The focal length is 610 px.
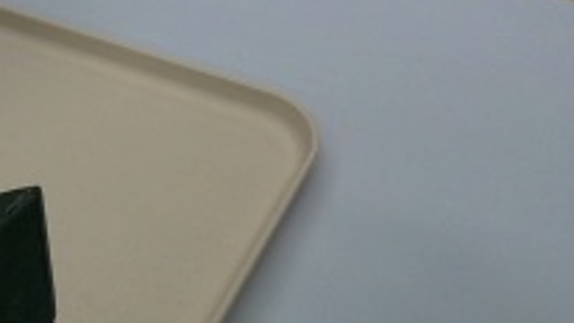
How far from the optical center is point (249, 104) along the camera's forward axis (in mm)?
289

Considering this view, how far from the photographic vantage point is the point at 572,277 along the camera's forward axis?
236 mm

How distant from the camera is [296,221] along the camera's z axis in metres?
0.249

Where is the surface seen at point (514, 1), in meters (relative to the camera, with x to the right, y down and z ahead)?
(0.139, -0.098, 0.375)

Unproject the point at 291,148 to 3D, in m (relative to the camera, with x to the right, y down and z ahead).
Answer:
(0.002, -0.006, 0.274)

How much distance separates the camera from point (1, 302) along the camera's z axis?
0.076m

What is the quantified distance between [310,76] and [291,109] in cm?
4.2

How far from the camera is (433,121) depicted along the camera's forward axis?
29.5 centimetres

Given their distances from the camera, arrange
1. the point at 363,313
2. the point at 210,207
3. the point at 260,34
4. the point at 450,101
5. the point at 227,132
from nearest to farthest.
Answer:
the point at 363,313 → the point at 210,207 → the point at 227,132 → the point at 450,101 → the point at 260,34

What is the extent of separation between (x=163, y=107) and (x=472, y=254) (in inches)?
6.11

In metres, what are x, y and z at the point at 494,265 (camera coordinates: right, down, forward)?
(0.081, 0.041, 0.238)

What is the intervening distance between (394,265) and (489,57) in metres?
0.154

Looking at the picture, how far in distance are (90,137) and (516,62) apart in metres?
0.226

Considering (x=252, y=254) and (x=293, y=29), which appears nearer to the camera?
(x=252, y=254)

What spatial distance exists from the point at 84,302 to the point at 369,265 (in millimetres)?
107

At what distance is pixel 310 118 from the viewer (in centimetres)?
27.2

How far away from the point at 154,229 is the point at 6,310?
16.3 centimetres

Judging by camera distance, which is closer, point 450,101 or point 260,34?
point 450,101

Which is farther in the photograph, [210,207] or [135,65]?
[135,65]

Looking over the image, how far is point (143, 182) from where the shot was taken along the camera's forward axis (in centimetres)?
25.6

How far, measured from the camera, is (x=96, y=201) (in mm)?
248

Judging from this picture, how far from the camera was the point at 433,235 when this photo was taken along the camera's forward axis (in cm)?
24.7

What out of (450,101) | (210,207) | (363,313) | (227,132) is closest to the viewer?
(363,313)
